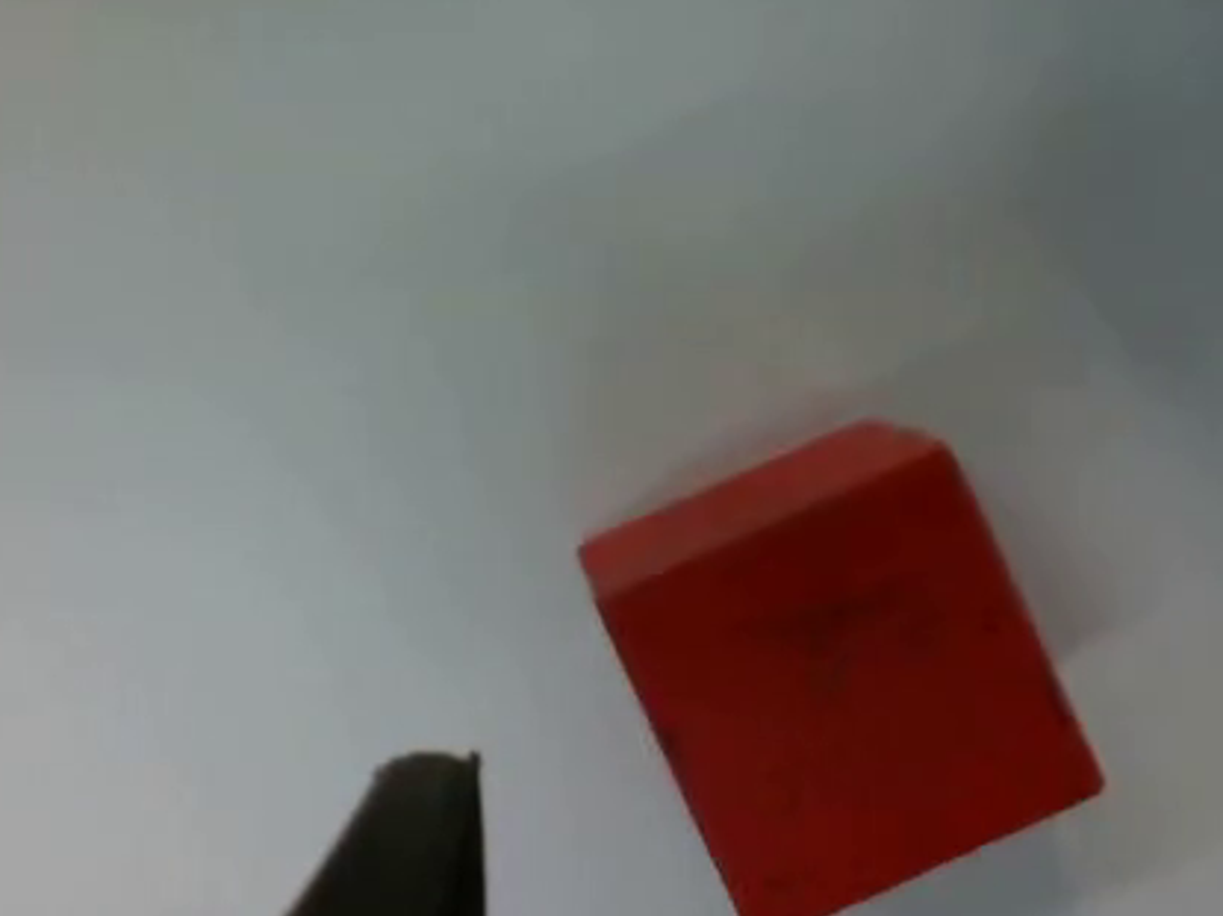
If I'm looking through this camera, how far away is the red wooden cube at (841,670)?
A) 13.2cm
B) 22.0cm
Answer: B
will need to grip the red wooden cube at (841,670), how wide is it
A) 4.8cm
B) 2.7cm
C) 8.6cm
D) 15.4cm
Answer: A
